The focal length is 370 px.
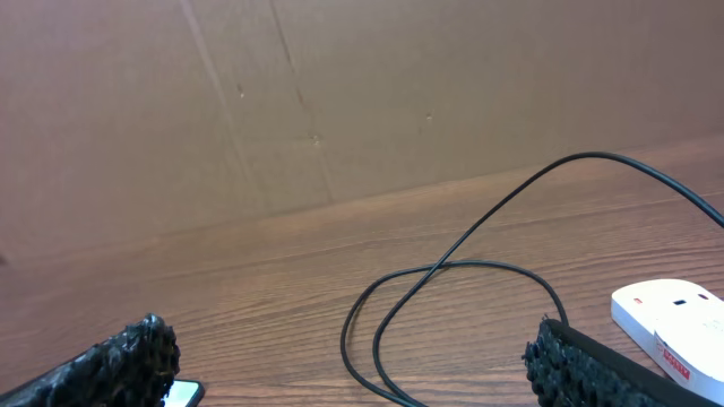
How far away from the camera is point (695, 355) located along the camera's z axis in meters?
0.221

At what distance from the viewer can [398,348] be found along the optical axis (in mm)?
328

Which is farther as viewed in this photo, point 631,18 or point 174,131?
point 174,131

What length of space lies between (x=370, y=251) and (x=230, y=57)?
15.15 inches

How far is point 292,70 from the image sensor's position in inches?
22.84

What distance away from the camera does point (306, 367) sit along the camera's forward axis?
33.6 cm

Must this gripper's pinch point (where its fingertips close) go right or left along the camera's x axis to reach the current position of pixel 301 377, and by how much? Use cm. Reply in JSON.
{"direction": "left", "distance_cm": 5.1}

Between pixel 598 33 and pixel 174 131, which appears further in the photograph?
pixel 174 131

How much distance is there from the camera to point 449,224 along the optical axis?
1.615 ft

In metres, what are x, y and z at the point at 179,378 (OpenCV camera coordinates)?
(-0.181, 0.178, 0.367)

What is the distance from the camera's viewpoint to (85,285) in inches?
24.79

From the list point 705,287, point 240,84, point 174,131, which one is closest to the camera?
point 705,287

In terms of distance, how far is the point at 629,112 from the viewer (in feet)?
1.749

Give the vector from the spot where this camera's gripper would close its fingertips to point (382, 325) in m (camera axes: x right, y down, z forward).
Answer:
(0.023, 0.085, 0.262)

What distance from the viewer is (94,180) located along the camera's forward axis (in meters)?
0.726

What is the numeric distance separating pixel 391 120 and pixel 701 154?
0.423 meters

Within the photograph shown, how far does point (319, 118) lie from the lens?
0.606 m

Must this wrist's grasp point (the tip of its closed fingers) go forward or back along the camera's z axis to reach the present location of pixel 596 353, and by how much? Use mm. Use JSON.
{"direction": "back", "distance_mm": 21}

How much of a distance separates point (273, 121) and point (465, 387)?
49.5 centimetres

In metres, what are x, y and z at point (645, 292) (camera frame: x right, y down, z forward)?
(0.222, 0.070, 0.281)

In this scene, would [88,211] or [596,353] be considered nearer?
[596,353]

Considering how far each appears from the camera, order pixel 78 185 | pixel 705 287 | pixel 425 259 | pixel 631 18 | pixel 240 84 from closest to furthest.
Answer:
pixel 705 287 → pixel 425 259 → pixel 631 18 → pixel 240 84 → pixel 78 185

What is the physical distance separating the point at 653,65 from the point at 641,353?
17.05 inches

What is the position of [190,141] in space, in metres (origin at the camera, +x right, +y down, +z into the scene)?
(-0.303, -0.108, 0.659)

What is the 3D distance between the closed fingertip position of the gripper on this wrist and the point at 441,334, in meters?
0.262

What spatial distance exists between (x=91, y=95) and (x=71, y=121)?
7.5 centimetres

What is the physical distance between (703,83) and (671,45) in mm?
73
